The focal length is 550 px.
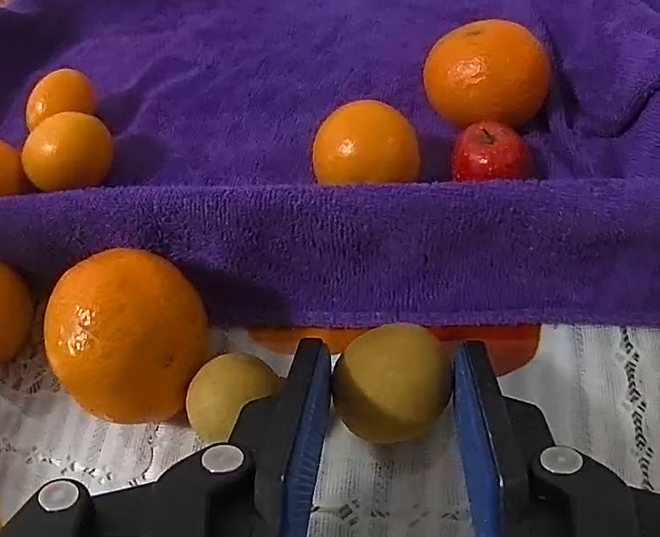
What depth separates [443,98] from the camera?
6.52 inches

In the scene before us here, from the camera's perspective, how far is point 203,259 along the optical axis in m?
0.143

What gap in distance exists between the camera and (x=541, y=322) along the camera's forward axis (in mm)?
134

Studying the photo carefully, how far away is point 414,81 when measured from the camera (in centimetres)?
20.0

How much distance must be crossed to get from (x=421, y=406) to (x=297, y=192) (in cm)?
5.6

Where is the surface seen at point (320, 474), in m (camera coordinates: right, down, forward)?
(-0.003, 0.049, 0.124)

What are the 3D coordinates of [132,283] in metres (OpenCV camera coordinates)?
(-0.045, 0.004, 0.119)

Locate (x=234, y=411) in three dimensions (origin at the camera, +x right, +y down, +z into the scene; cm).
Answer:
(-2.2, 3.2, 11.8)

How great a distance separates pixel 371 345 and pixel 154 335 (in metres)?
0.048

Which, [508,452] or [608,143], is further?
[608,143]

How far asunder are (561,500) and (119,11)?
0.327 metres

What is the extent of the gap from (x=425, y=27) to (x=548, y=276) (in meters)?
0.148

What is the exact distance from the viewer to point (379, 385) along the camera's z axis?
0.107 meters

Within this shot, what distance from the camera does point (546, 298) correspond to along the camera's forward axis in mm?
128

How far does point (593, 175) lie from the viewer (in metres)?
0.151

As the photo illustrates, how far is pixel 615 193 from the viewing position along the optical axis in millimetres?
109

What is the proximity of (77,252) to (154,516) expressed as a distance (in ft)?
0.332

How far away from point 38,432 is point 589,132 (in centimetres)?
20.0

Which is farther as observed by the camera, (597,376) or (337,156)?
(337,156)

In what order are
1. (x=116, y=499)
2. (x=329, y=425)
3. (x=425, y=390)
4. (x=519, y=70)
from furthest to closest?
(x=519, y=70) > (x=329, y=425) > (x=425, y=390) > (x=116, y=499)

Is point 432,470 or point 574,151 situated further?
point 574,151

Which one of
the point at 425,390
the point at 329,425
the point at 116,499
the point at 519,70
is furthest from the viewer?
the point at 519,70

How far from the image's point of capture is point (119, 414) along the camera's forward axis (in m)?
0.121
